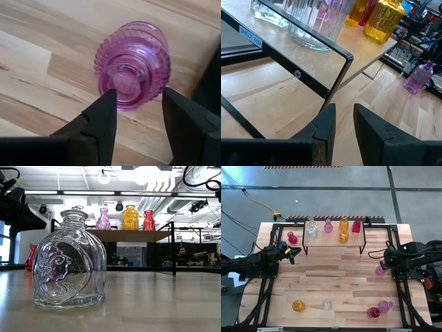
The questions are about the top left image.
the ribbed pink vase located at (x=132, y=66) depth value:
12.3 cm
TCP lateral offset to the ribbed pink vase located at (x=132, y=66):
left 0.4 cm
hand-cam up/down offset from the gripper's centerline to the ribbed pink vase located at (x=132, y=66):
up 1.1 cm
